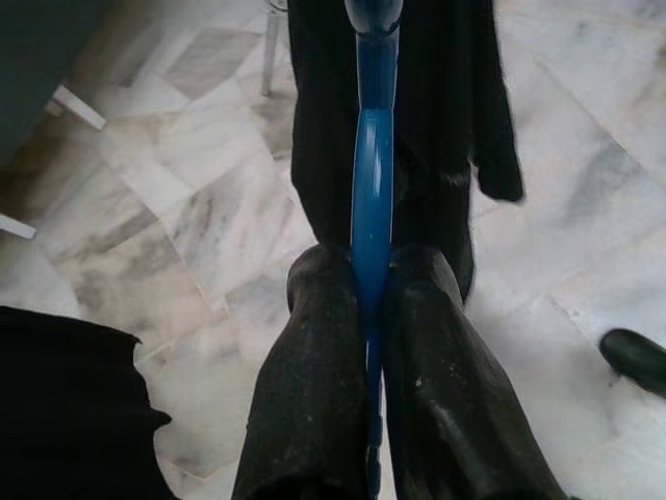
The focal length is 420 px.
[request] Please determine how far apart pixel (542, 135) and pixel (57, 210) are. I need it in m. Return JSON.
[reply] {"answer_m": 1.304}
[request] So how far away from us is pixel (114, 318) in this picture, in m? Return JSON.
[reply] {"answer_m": 1.023}
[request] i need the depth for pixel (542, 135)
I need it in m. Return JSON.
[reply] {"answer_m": 0.847}
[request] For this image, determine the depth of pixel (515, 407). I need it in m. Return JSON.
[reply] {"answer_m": 0.061}
